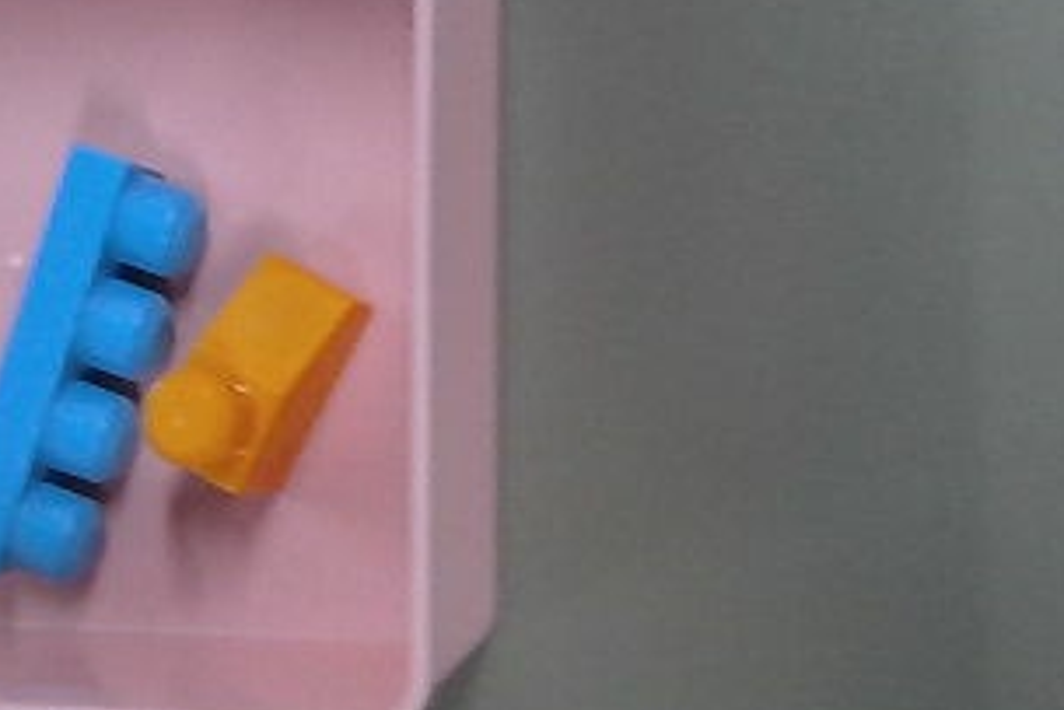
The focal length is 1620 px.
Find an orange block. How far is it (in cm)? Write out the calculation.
Pixel: (232, 410)
Edges: (197, 475), (304, 266)
Apparent size = sqrt((304 - 197)**2 + (475 - 266)**2) = 235 px
Actual size ~ 6.5 cm
Depth = focal length * actual size / apparent size = 1620 * 6.5 / 235 = 44.8 cm
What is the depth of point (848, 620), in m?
0.443
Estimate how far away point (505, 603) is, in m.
0.462
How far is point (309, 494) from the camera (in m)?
0.474
